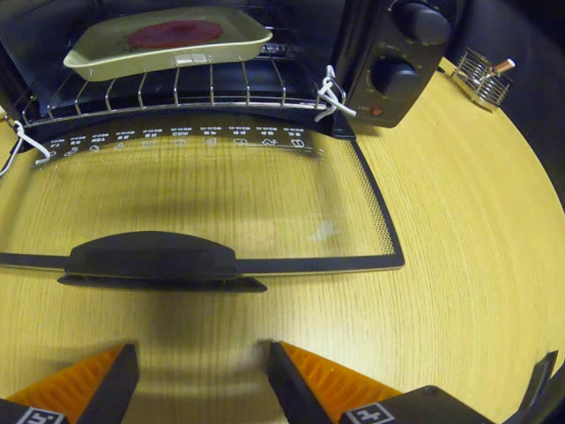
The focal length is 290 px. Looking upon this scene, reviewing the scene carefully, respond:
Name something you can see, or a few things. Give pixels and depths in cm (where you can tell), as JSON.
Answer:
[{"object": "pale rectangular tray", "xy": [167, 41], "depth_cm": 18.5}, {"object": "dark curved handle", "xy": [156, 258], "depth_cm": 13.0}, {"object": "small wire basket", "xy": [485, 78]}, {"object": "pale wooden table", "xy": [464, 260]}, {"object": "wire rack", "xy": [174, 88]}]

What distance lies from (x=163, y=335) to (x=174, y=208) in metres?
0.097

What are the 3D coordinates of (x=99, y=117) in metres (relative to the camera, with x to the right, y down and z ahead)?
(-0.129, -0.086, 0.173)

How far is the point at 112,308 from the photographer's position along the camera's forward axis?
0.466ft

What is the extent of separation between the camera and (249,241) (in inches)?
7.20

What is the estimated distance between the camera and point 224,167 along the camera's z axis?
21.3cm

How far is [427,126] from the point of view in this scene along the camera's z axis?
0.301 meters

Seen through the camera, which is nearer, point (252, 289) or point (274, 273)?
point (274, 273)

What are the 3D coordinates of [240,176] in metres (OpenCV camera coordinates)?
(-0.030, -0.030, 0.211)

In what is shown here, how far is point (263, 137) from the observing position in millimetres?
220

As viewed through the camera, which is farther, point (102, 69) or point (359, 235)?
point (359, 235)

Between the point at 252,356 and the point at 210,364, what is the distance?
0.025m

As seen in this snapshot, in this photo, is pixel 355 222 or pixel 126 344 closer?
pixel 126 344

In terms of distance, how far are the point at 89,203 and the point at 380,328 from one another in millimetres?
227

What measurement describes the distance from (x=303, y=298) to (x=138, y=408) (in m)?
0.125

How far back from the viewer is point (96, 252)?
12.6 cm

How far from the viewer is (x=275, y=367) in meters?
0.126

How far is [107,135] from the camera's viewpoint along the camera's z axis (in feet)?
0.606
